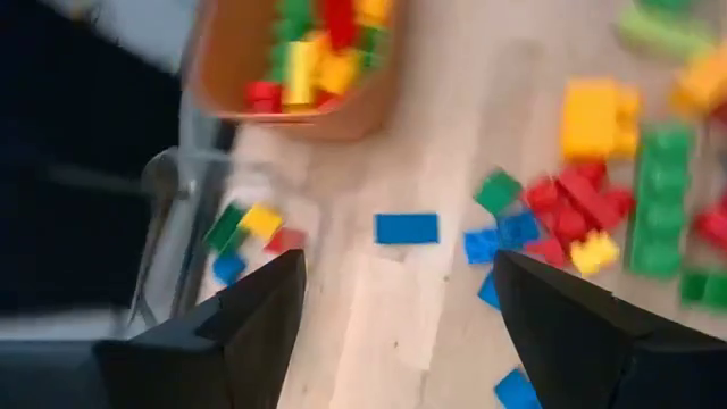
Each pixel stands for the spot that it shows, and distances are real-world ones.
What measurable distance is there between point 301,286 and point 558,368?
6.4cm

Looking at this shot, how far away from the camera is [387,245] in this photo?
1.313 feet

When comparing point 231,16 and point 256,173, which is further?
point 256,173

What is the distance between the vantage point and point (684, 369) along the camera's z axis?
50 mm

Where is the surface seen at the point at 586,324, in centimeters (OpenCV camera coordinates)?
(4.1, 2.2, 6.8)

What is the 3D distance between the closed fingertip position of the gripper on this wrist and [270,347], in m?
0.045

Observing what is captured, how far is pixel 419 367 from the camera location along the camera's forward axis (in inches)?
14.53

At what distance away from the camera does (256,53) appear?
41.6cm

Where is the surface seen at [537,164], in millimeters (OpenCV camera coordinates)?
(170, -44, 365)

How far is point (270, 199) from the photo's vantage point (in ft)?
1.500

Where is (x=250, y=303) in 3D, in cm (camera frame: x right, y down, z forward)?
(-2.2, 1.8, 7.0)

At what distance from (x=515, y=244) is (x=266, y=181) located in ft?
0.983

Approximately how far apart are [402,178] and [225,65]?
0.725ft

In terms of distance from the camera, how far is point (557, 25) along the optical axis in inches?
14.98

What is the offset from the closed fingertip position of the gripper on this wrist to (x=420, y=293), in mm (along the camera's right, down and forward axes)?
(46, 69, 271)

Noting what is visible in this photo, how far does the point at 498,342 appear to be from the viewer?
1.148 ft

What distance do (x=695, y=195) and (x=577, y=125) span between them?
117 millimetres

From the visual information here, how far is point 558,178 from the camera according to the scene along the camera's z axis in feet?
1.092

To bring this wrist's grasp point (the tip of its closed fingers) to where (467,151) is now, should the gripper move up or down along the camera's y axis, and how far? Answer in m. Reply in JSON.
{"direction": "up", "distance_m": 0.079}

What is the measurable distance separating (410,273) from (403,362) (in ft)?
0.299

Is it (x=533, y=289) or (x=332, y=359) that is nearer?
(x=533, y=289)

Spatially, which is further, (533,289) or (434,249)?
(434,249)

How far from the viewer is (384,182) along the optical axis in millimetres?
414

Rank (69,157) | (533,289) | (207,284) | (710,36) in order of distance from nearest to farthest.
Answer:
(533,289) → (710,36) → (207,284) → (69,157)

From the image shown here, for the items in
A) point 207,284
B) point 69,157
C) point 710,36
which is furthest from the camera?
point 69,157

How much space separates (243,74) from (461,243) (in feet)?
0.972

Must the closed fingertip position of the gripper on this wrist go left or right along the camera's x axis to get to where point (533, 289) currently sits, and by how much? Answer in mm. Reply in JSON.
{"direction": "right", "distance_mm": 29}
